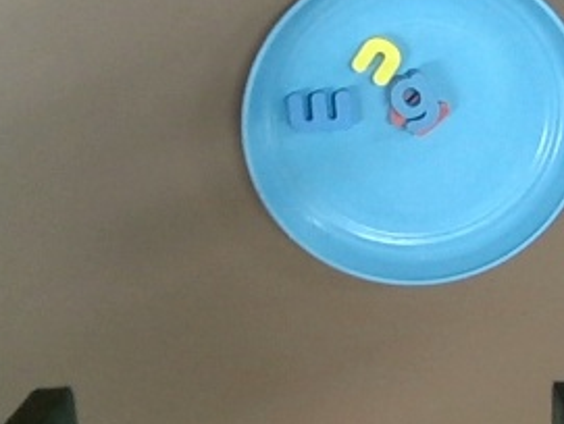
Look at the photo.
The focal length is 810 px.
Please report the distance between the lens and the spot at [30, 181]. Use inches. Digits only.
20.1
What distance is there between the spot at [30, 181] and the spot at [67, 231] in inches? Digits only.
1.5
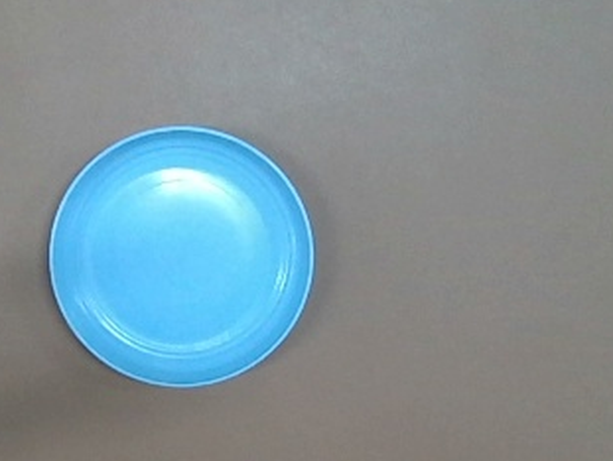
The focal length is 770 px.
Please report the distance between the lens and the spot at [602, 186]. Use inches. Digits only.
25.1
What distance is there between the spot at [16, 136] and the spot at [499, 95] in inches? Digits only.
14.4
